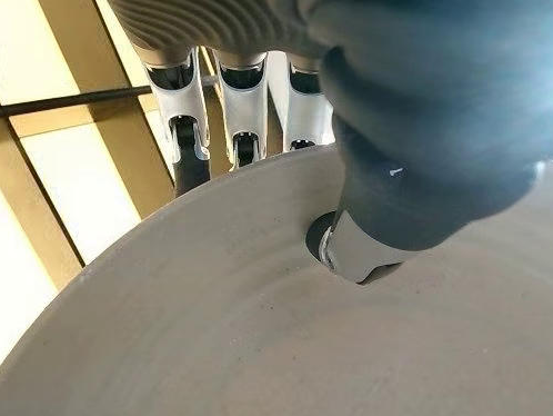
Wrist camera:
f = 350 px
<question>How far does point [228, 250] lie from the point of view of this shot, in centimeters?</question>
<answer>Roughly 8.5 cm</answer>
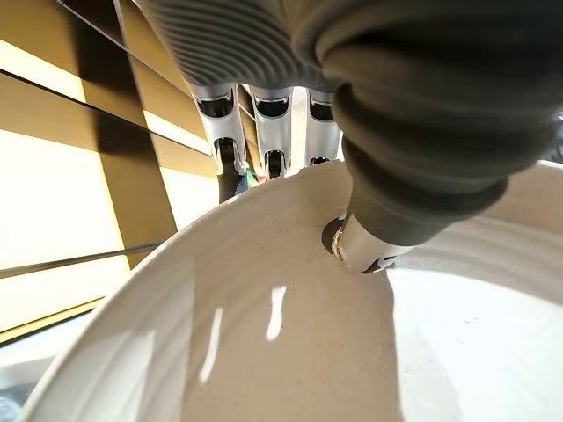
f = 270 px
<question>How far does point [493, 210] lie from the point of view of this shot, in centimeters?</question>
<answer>Roughly 11.0 cm</answer>
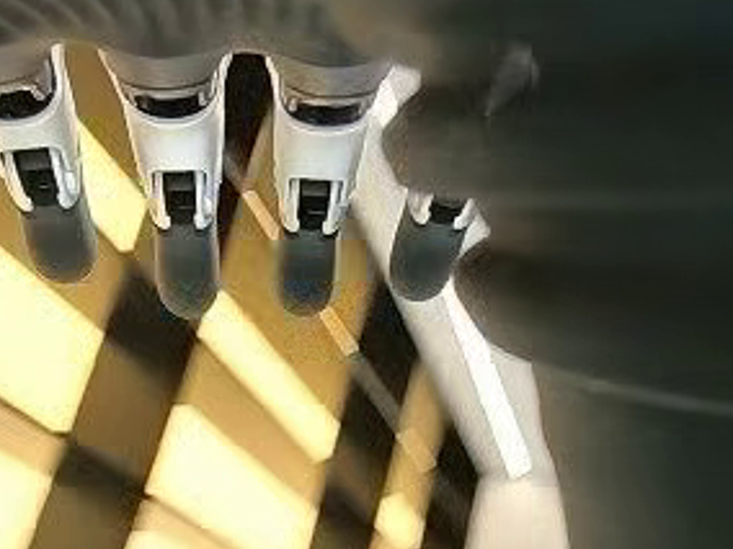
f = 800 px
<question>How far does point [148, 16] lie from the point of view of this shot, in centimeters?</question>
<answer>Roughly 8.6 cm</answer>
